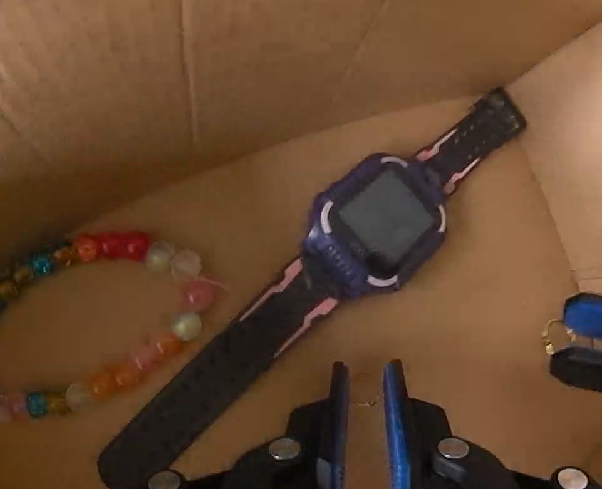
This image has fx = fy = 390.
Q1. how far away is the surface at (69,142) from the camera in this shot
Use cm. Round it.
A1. 8

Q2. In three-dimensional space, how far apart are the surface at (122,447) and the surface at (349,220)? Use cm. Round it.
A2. 11

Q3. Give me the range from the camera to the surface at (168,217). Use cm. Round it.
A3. 13

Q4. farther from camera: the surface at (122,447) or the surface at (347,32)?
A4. surface at (122,447)

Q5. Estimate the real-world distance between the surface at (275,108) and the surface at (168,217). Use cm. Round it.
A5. 5

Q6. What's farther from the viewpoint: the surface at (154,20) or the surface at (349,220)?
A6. surface at (349,220)

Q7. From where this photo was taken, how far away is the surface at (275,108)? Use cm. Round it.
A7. 11

